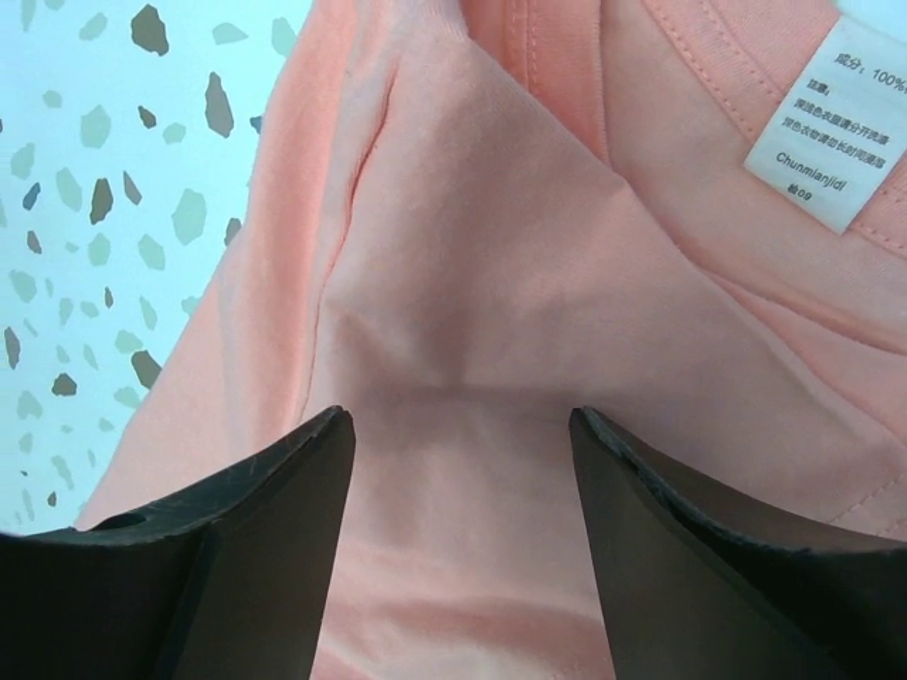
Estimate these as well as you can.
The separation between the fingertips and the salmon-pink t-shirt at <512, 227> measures 5.1 cm.
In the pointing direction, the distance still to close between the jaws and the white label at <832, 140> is 3.0 cm.
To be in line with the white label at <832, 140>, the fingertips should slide 8.2 cm to the right.
